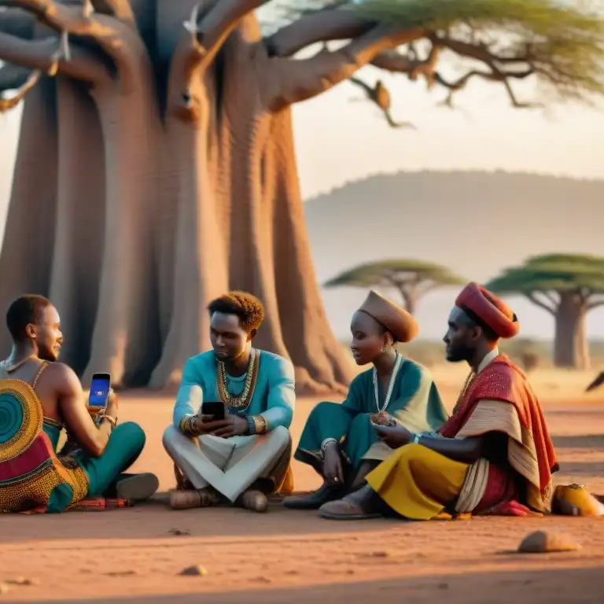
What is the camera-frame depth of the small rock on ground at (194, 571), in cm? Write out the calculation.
Edges: (179, 572), (207, 572)
True size parallel to the image plane ≈ 10.1 cm
Size in pixels = 207 − 179 = 28 px
Focal length ≈ 1360 px
Distance = focal length × true size / size in pixels = 1360 × 10.1 / 28 = 490.6 cm
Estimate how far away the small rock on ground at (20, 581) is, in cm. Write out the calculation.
Edges: (6, 581), (34, 583)
True size parallel to the image plane ≈ 10.1 cm
Size in pixels = √((34 − 6)² + (583 − 581)²) = 28 px
Distance = focal length × true size / size in pixels = 1360 × 10.1 / 28 = 490.6 cm
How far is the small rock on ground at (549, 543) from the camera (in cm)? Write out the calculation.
Edges: (517, 548), (580, 546)
True size parallel to the image plane ≈ 24.9 cm
Size in pixels = √((580 − 517)² + (548 − 546)²) = 63 px
Distance = focal length × true size / size in pixels = 1360 × 24.9 / 63 = 537.5 cm
